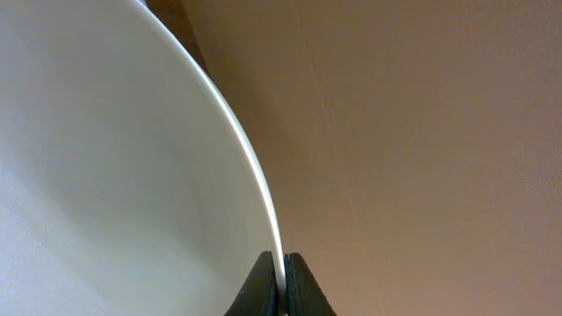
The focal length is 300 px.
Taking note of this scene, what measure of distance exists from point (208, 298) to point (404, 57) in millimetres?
404

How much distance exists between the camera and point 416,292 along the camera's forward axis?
0.498 metres

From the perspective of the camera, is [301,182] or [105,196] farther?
[301,182]

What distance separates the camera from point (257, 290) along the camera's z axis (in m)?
0.067

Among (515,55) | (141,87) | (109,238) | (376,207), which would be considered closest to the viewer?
(141,87)

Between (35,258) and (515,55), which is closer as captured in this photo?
(35,258)

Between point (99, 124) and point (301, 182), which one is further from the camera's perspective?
point (301, 182)

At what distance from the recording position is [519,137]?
15.31 inches

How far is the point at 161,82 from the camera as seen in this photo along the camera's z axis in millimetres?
121

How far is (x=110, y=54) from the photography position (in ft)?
0.396

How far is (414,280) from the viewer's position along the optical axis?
0.493 meters

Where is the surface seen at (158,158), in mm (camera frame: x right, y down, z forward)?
(-58, 0, 138)

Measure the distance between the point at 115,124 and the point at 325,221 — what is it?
43.7cm

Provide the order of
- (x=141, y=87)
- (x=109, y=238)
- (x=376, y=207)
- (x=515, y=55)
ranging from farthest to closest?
1. (x=376, y=207)
2. (x=515, y=55)
3. (x=109, y=238)
4. (x=141, y=87)

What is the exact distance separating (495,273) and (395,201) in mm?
180

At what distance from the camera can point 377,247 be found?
501 mm

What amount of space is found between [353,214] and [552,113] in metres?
0.297

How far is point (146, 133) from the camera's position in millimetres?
135

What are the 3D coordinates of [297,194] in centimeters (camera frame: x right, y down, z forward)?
(3.0, 6.5, 53.0)

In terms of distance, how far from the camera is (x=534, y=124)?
1.246 feet

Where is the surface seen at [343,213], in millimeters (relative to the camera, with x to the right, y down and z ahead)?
(108, 95, 507)

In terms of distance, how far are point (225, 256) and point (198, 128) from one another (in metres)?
0.061

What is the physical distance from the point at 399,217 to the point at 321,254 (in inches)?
6.25
